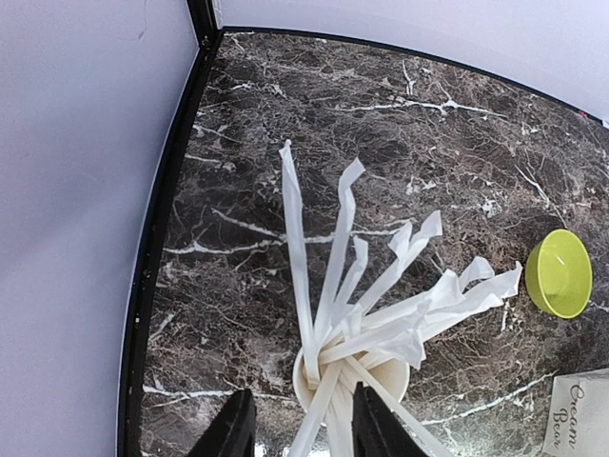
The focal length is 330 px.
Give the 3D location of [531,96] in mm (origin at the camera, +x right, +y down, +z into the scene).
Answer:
(415, -235, 440)

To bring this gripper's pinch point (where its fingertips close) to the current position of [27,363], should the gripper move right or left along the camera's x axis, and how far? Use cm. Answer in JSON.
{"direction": "left", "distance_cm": 22.1}

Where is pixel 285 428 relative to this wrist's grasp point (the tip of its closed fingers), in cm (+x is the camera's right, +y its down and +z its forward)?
(-1.4, 15.8, 21.2)

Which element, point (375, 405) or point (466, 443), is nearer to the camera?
point (375, 405)

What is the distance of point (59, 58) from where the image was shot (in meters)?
0.190

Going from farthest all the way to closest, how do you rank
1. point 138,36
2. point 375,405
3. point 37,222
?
point 138,36 > point 37,222 > point 375,405

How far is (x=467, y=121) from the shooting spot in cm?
41.3

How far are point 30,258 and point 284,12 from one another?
47.5cm

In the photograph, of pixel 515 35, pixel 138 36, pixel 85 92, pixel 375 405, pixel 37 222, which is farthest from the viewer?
pixel 515 35

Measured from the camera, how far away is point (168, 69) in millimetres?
392

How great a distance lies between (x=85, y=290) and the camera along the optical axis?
0.277 metres

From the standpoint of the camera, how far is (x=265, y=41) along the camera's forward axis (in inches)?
17.17

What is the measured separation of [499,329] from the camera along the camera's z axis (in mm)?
338

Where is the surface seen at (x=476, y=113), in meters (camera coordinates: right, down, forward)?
(0.270, -0.174, 0.418)

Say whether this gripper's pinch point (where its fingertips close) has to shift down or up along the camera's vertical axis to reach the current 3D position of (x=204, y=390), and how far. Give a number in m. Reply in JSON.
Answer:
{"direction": "down", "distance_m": 0.119}

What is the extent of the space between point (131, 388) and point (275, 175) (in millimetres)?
310

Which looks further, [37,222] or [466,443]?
[466,443]

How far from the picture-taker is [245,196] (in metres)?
0.371

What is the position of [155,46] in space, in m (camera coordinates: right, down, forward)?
(-0.179, -0.232, 0.343)

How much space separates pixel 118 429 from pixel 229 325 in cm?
21.8

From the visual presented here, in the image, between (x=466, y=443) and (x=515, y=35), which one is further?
(x=515, y=35)

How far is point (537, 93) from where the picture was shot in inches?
17.52

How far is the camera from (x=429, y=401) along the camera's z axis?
31.5cm

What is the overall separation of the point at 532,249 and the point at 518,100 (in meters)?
0.260

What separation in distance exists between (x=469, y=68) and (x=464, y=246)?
30.9 cm

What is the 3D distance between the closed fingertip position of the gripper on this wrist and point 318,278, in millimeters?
257

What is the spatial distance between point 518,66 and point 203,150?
537mm
